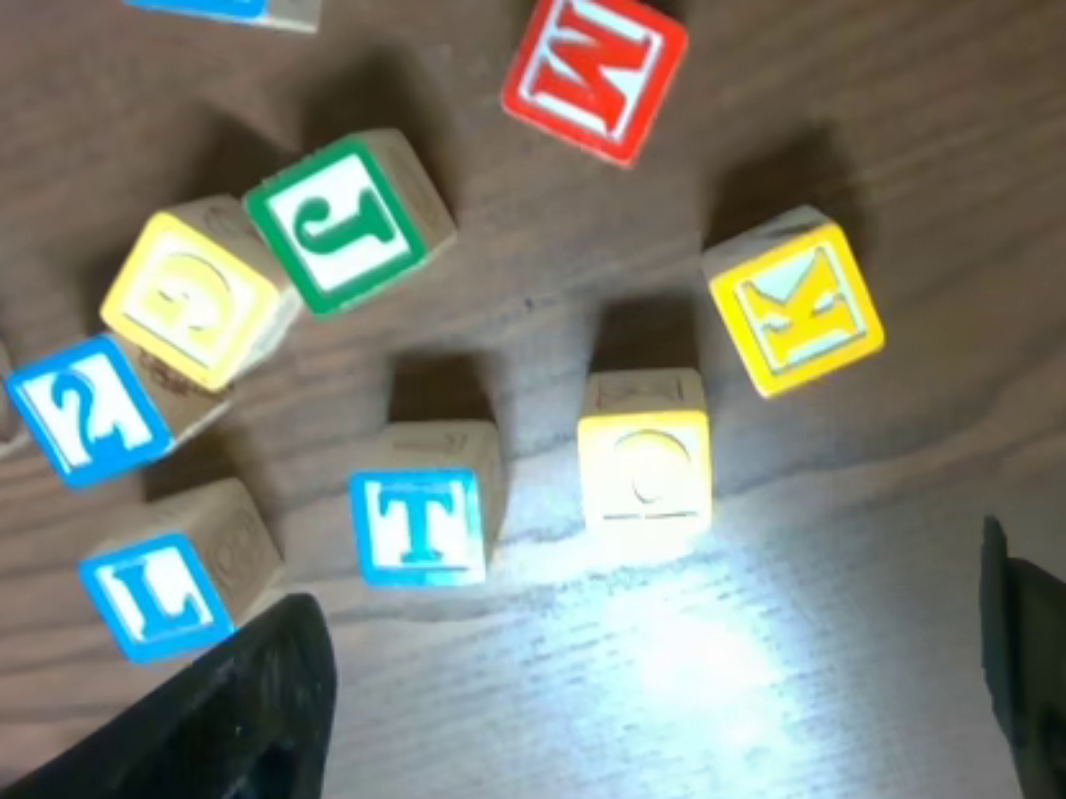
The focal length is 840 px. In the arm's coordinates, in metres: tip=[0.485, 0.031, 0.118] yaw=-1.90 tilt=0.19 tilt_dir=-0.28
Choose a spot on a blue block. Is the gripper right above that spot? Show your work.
Blue block: pixel (150, 589)
Going straight down, the gripper lands at: (642, 397)
Gap right in the picture ≈ -0.119 m
Gap up in the picture ≈ -0.049 m
Picture right, in the arm's axes = (cos(yaw), sin(yaw)) = (cos(-1.90), sin(-1.90)) = (-0.323, -0.946)
Picture up, in the arm's axes = (-sin(yaw), cos(yaw)) = (0.946, -0.323)
Move = gap right × picture right + gap up × picture up = -0.119 × (-0.323, -0.946) + (-0.049) × (0.946, -0.323) = (-0.008, 0.128) m
Goal = tip + move = (0.485, 0.031) + (-0.008, 0.128) = (0.477, 0.159) m
Length of the move = √((-0.008)² + 0.128²) = 0.128 m
Lined up (within 0.02 m)? 0.128 ≥ 0.02, so no
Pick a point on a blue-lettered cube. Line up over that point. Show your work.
Blue-lettered cube: pixel (430, 489)
Going straight down, the gripper lands at: (642, 397)
Gap right in the picture ≈ -0.049 m
Gap up in the picture ≈ -0.022 m
Picture right, in the arm's axes = (cos(yaw), sin(yaw)) = (cos(-1.90), sin(-1.90)) = (-0.323, -0.946)
Picture up, in the arm's axes = (-sin(yaw), cos(yaw)) = (0.946, -0.323)
Move = gap right × picture right + gap up × picture up = -0.049 × (-0.323, -0.946) + (-0.022) × (0.946, -0.323) = (-0.005, 0.053) m
Goal = tip + move = (0.485, 0.031) + (-0.005, 0.053) = (0.480, 0.084) m
Length of the move = √((-0.005)² + 0.053²) = 0.053 m
Lined up before moving (within 0.02 m)? 0.053 ≥ 0.02, so no
